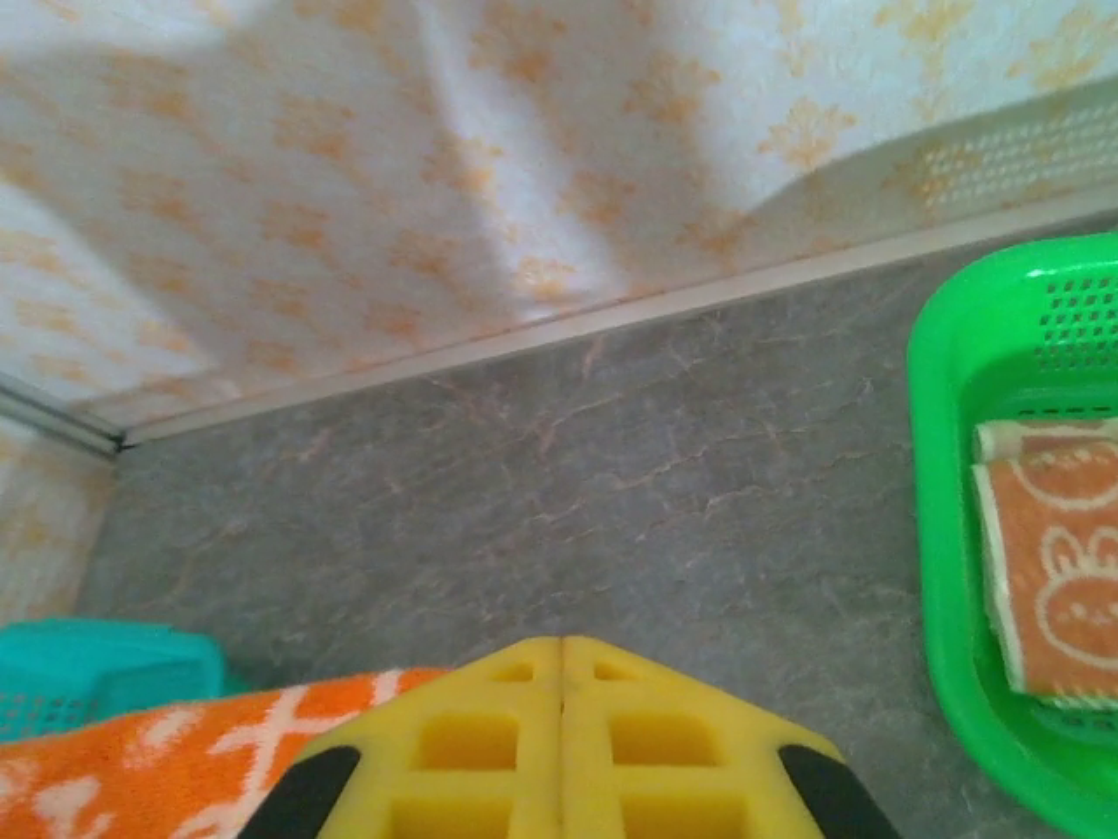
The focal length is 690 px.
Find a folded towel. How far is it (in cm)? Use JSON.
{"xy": [1048, 577], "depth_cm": 32.5}
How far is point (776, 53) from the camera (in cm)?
38.1
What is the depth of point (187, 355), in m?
0.65
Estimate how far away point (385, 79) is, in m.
0.40
